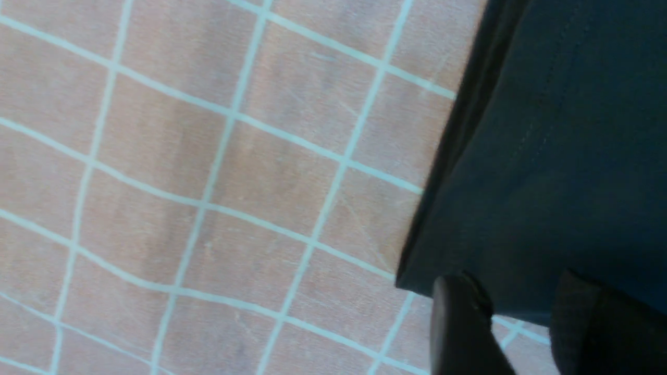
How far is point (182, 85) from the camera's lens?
0.580 feet

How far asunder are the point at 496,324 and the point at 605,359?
113mm

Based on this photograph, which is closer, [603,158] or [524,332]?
[603,158]

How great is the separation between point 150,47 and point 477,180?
0.13 meters

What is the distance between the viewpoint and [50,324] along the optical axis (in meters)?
0.21

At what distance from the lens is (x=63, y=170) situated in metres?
0.19

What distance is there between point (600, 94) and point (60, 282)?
8.84 inches

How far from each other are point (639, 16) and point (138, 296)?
0.724 ft

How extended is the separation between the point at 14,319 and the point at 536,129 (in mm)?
232

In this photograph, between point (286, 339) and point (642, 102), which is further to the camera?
point (286, 339)

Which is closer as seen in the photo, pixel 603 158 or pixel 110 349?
pixel 603 158

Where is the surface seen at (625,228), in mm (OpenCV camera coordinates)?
(107, 13, 175)

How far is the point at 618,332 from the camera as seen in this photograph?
93 millimetres

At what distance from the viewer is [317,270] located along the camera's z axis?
0.20 meters

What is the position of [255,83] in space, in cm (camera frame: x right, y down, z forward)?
(-3.0, -4.1, 17.7)

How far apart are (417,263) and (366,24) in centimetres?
9.7

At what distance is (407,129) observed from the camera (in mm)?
181

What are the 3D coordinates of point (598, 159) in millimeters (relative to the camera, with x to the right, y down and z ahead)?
(93, -12, 168)

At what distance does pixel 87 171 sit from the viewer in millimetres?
187

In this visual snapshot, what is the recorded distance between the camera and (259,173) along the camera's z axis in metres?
0.19

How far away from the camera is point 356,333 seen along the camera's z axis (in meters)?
0.21
